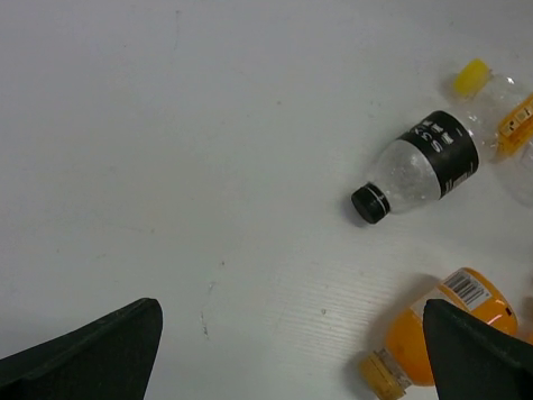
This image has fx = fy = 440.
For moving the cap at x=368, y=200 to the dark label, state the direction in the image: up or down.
up

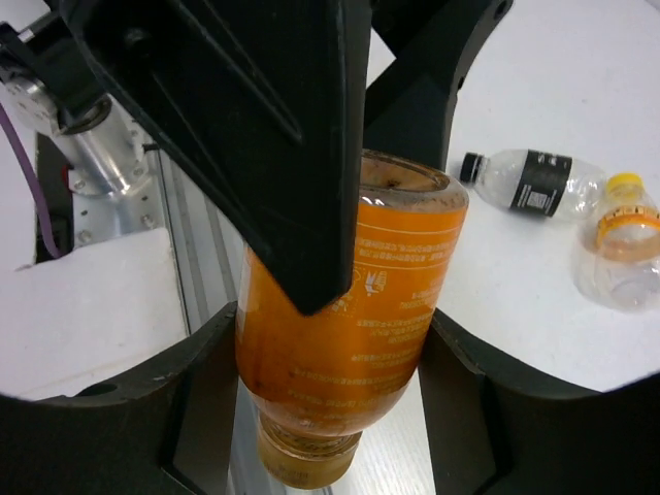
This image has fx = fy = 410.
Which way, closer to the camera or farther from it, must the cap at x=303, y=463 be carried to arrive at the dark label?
farther

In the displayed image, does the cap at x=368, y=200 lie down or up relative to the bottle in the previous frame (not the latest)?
up

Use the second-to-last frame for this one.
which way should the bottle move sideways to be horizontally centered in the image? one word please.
left

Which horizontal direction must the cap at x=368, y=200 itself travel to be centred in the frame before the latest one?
left

